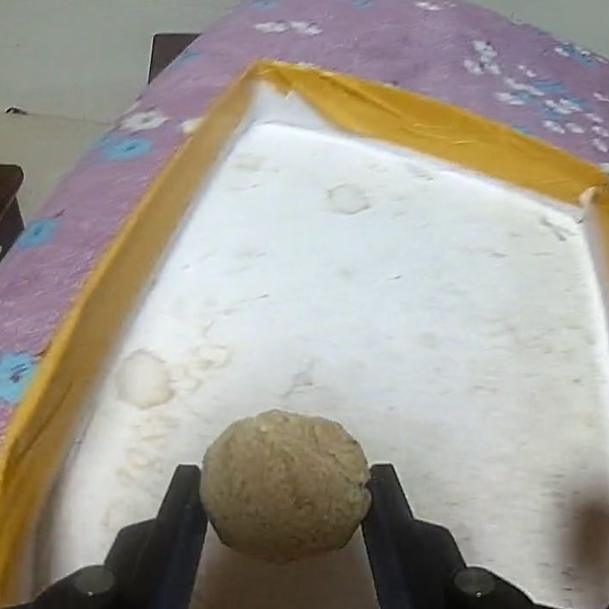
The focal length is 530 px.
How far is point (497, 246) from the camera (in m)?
0.27
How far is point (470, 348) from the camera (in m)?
0.22
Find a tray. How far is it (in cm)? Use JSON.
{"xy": [82, 309], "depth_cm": 15.5}
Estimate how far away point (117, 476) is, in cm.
16.7
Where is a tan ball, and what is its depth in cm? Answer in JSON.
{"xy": [286, 484], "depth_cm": 10.0}
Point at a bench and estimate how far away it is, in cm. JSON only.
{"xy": [377, 23], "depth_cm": 43.3}
